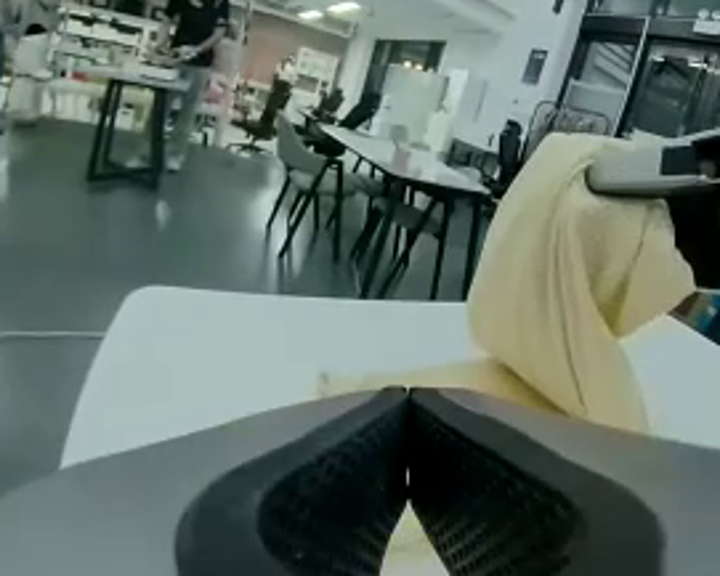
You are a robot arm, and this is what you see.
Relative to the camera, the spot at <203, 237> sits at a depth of 7.5 feet.
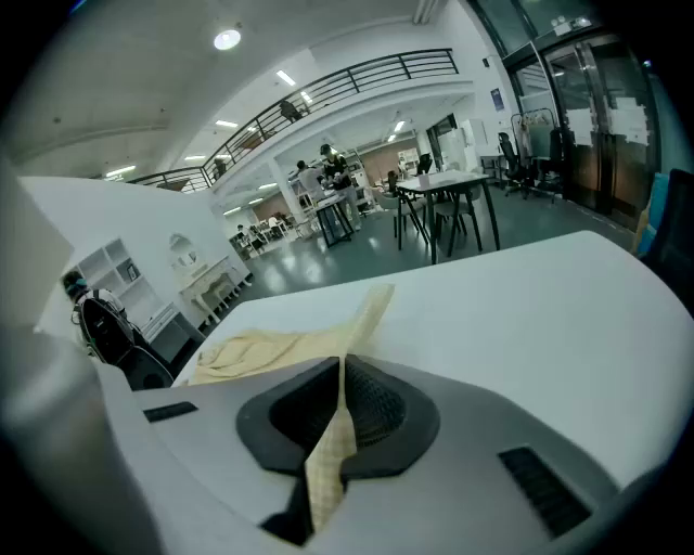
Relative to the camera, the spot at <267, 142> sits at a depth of 10.9 feet.
